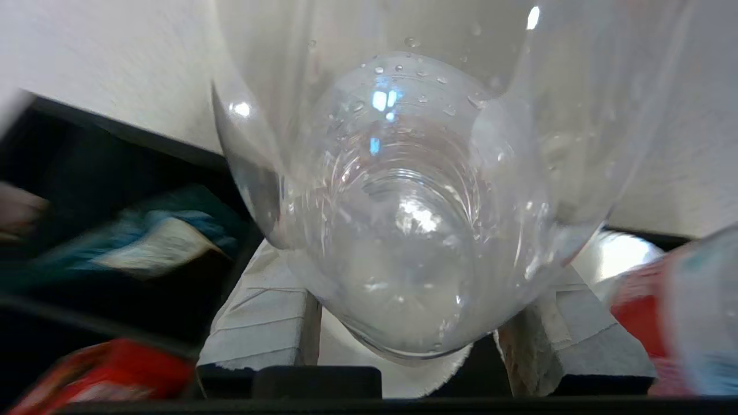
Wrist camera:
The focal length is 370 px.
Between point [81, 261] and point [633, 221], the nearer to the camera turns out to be point [81, 261].
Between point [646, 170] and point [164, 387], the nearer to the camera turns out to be point [164, 387].
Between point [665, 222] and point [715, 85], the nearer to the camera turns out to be point [665, 222].
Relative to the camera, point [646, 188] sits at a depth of 8.4 inches.
